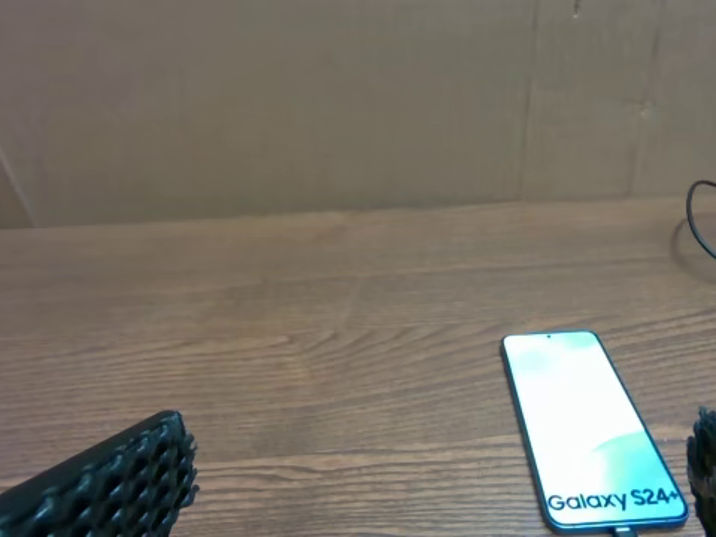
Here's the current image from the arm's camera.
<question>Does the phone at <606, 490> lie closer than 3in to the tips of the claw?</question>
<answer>no</answer>
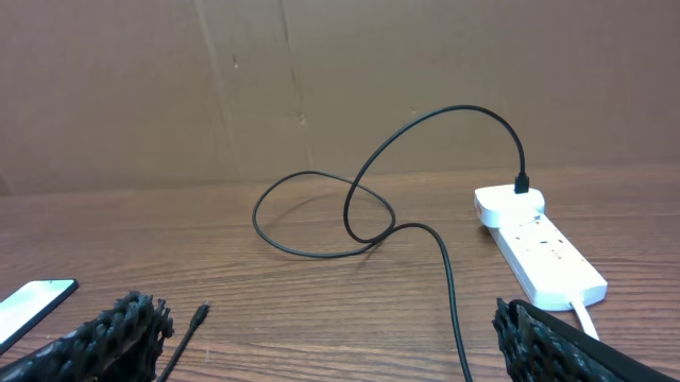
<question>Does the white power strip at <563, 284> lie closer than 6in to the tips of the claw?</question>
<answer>no</answer>
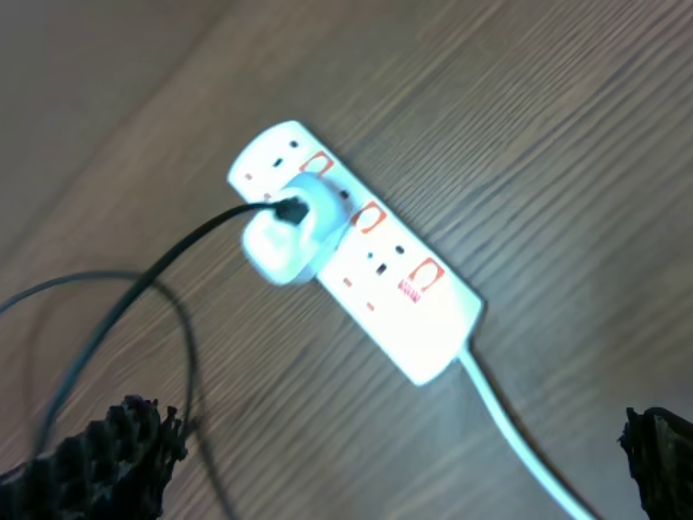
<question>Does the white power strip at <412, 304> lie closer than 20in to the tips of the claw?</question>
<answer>yes</answer>
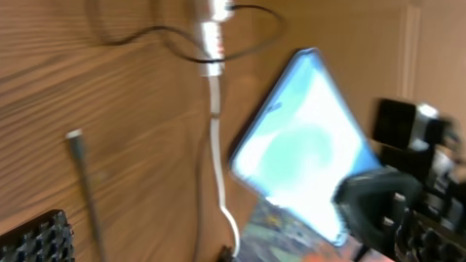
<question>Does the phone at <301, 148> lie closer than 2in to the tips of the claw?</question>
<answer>no</answer>
